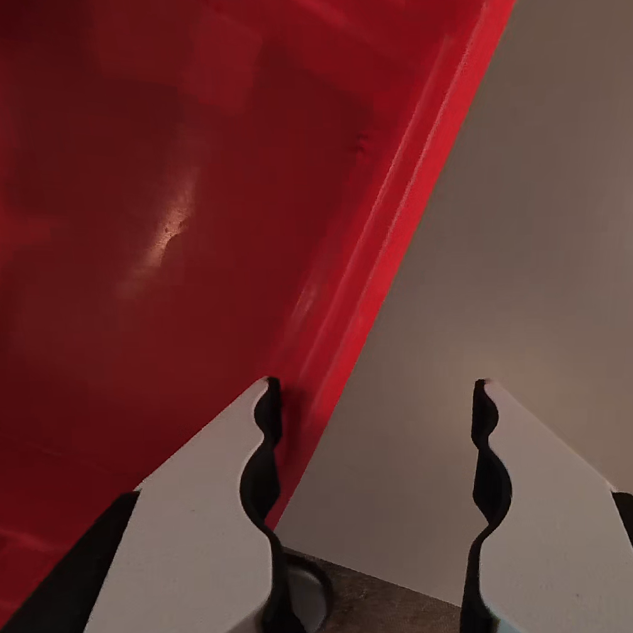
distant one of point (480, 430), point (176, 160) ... Point (176, 160).
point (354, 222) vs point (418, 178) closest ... Point (418, 178).
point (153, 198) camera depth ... 208 millimeters.
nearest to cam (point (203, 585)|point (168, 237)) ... Point (203, 585).
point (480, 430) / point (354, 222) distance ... 83 millimeters.
